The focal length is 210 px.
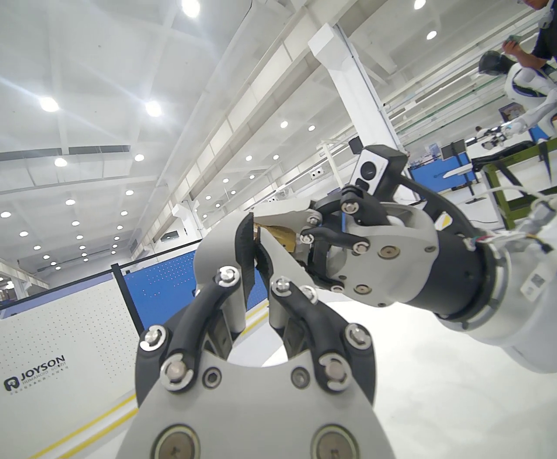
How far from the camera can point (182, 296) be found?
6.856 ft

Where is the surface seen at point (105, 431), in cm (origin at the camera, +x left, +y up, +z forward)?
(113.3, -143.5, 133.2)

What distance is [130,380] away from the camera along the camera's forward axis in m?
1.658

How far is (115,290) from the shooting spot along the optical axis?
176.8 cm

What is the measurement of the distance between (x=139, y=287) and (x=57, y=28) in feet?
19.575

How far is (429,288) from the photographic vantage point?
0.428ft

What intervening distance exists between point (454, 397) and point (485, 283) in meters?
0.258

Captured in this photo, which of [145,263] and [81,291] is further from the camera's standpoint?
[145,263]

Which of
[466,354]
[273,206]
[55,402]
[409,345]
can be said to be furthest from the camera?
[55,402]

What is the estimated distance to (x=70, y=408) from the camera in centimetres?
137.8

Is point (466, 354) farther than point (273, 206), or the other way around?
point (466, 354)

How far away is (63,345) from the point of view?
57.58 inches

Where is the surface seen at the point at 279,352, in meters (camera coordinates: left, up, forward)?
(-0.043, -0.322, 0.549)

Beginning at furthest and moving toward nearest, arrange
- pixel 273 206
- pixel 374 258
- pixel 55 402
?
pixel 55 402, pixel 273 206, pixel 374 258

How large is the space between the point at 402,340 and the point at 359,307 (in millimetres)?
199

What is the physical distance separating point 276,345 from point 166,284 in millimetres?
1186

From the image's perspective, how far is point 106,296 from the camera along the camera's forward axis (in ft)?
5.639

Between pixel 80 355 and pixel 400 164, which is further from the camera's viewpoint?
pixel 80 355

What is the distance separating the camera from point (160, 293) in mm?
1976

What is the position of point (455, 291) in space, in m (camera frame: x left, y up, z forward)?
(-0.122, -0.038, 0.125)

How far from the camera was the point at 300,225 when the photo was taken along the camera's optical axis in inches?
5.69

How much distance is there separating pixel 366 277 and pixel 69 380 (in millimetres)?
2286
